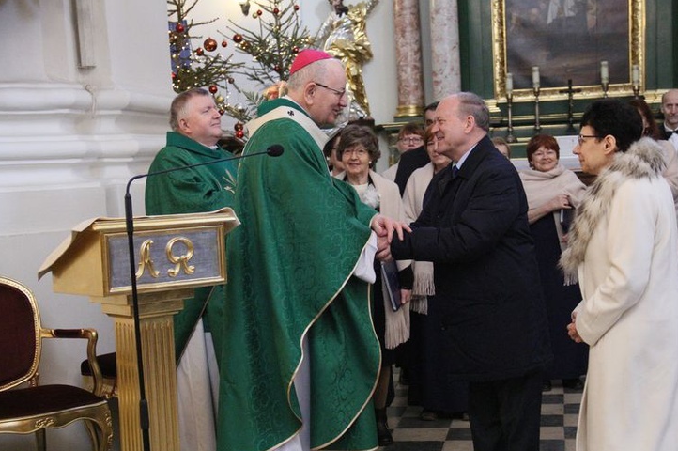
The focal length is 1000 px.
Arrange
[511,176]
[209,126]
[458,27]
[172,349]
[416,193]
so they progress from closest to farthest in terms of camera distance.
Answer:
[172,349], [511,176], [209,126], [416,193], [458,27]

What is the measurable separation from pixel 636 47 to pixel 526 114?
1465 millimetres

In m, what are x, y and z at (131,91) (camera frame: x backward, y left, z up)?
(-4.80, 1.00, 0.64)

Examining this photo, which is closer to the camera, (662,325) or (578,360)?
(662,325)

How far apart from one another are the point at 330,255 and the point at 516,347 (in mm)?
880

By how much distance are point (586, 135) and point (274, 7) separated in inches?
305

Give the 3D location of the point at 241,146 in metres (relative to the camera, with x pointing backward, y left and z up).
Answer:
(-8.67, 0.85, 0.69)

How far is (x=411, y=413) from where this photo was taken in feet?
20.2

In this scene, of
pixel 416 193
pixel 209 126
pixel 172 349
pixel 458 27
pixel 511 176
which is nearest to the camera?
pixel 172 349

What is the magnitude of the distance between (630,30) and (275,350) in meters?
9.19

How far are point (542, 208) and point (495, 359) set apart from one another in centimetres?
268

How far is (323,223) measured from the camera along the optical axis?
3.60 metres

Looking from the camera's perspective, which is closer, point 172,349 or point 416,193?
point 172,349

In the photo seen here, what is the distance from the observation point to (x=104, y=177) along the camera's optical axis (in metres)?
4.61

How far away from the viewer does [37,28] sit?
4.49 meters

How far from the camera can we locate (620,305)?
3.52m

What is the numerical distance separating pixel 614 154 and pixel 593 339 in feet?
2.31

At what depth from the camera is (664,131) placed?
27.4 ft

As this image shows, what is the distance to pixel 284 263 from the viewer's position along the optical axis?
3.63 m

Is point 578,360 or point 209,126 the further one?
point 578,360

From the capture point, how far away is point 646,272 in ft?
11.5

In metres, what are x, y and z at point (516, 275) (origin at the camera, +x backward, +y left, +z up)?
(-3.94, -0.70, -0.20)

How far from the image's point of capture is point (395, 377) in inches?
299
